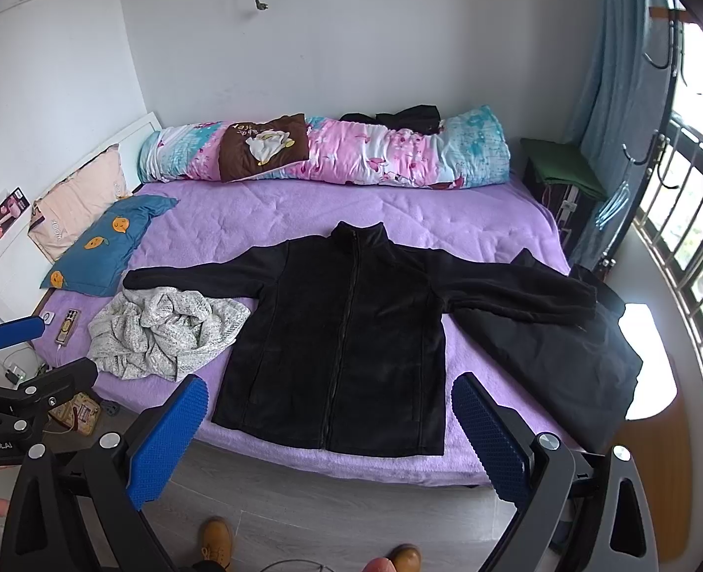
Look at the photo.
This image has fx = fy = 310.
**Question:** For this image, determine the depth of the surface at (307,35). I need it in inches. Roughly is fine.
**Answer:** 44

**Question:** depth of the surface at (314,36)
I need it in inches. Roughly is fine.
**Answer:** 44

**Question:** What's the distance to the surface at (87,421) from the camera position? I need it in inches. Roughly is fine.
**Answer:** 34

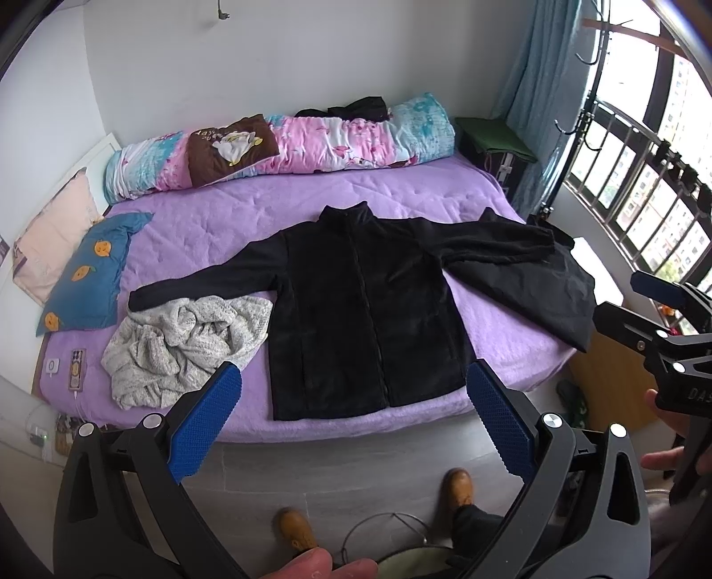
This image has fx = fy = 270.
**Question:** For this image, determine the depth of the surface at (451,155). I need it in inches. Roughly is fine.
**Answer:** 50

**Question:** depth of the surface at (394,201)
I need it in inches. Roughly is fine.
**Answer:** 44

**Question:** What's the distance to the surface at (420,207) from the camera position? I need it in inches. Roughly is fine.
**Answer:** 42

